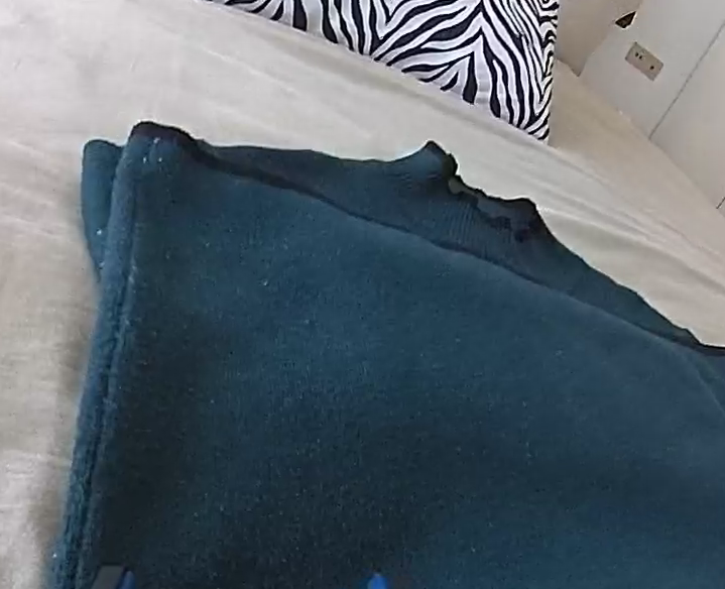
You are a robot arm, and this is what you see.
### In the actual world, pixel <592, 183> is how far from pixel <147, 111> in cm? Leave out the unit.
56.0

### Estimate depth: pixel <694, 17>. [cm] Leave out the unit.
193.6

### what depth is pixel <592, 183> at
[cm] Leave out the unit.
71.5

### How much distance lies between pixel <694, 17> and pixel <482, 538>, point to point in cm? Leave out the unit.
244.1

